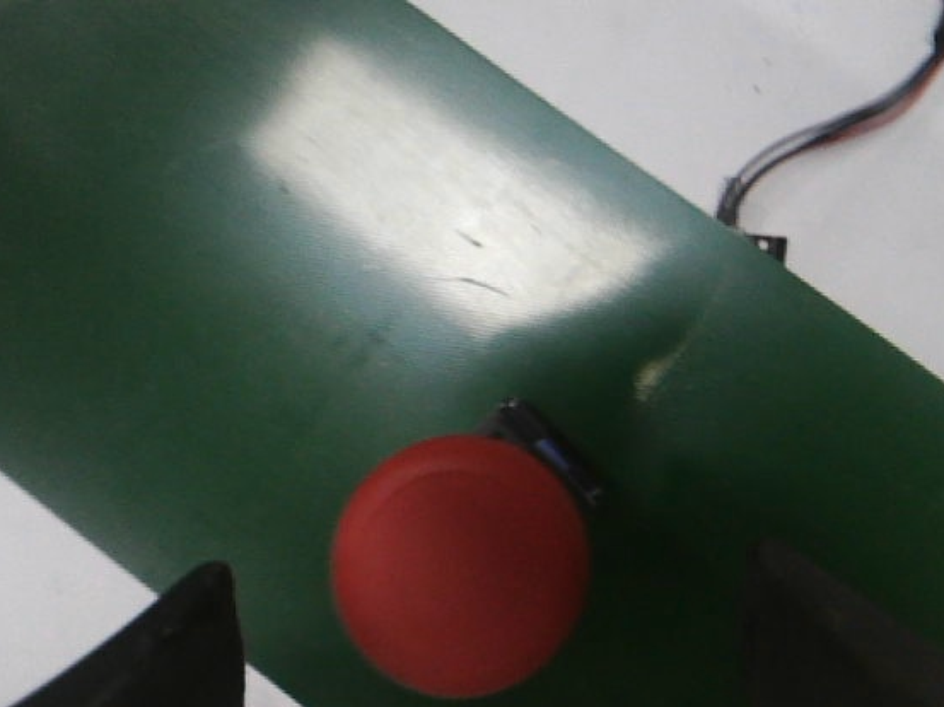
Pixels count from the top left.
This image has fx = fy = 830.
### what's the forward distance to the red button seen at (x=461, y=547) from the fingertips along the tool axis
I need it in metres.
About 0.006 metres

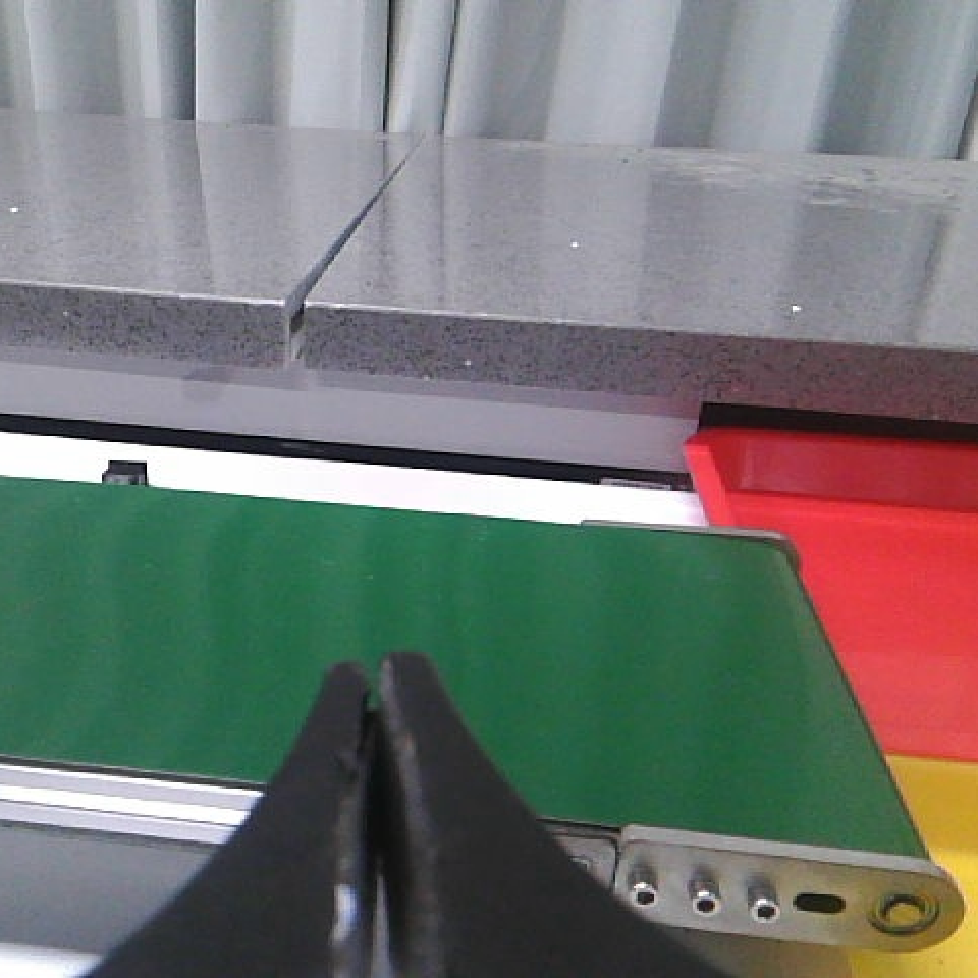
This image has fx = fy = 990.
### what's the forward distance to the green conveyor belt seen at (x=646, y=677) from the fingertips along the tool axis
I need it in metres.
About 0.160 metres

